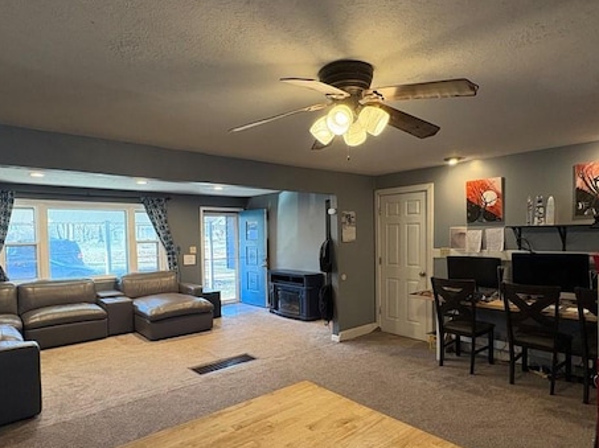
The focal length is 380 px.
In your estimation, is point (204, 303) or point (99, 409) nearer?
point (99, 409)

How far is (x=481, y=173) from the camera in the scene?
15.1 feet

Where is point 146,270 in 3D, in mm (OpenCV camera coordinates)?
(-2810, 867, 6821)

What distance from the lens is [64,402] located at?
330 centimetres

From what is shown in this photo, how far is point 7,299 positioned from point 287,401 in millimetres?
5284

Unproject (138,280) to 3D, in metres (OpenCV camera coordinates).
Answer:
(-2.66, 0.95, 6.12)

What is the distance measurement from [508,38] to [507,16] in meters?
0.21

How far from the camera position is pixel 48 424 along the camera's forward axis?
2.91 metres

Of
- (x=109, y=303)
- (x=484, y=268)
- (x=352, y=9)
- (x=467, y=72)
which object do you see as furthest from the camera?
(x=109, y=303)

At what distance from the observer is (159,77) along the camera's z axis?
210cm

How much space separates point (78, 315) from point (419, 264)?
15.6ft

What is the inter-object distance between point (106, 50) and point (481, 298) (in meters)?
4.12

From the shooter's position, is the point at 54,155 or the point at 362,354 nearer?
the point at 54,155

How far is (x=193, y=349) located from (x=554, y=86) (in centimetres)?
451

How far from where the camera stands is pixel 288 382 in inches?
146

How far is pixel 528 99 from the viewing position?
254cm

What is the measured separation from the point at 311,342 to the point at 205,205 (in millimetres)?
3759

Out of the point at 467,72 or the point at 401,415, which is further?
the point at 401,415

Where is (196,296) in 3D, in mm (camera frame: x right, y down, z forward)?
(-1696, 1211, 6097)

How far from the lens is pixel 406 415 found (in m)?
2.99

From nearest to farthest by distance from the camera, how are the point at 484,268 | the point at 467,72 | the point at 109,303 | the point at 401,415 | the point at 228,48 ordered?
the point at 228,48, the point at 467,72, the point at 401,415, the point at 484,268, the point at 109,303

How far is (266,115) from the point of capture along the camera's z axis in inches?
111

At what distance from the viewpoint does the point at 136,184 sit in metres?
5.78
